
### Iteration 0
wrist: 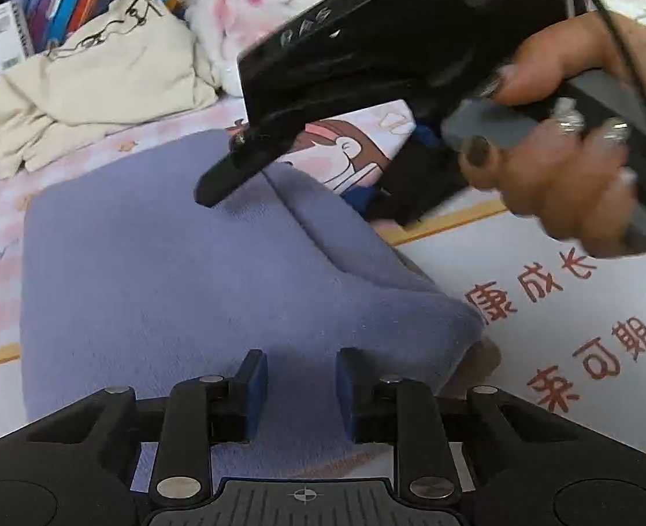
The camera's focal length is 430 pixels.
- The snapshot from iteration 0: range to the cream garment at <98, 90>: 16 inches
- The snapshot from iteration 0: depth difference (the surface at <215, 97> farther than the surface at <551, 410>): 10 inches

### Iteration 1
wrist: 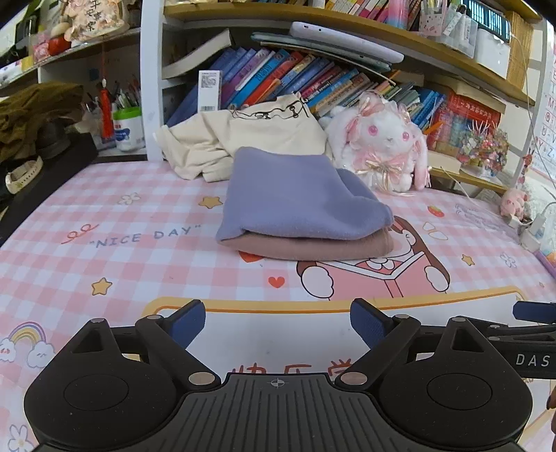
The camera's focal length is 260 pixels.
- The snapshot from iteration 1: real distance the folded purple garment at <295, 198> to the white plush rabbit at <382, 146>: 9 inches
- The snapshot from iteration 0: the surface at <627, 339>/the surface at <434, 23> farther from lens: the surface at <627, 339>
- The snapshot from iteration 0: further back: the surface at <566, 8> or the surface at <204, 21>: the surface at <204, 21>
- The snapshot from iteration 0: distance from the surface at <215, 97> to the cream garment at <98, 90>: 5 inches
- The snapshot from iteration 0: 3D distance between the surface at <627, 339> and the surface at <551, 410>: 3 inches
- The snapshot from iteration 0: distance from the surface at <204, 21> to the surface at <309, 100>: 13 inches
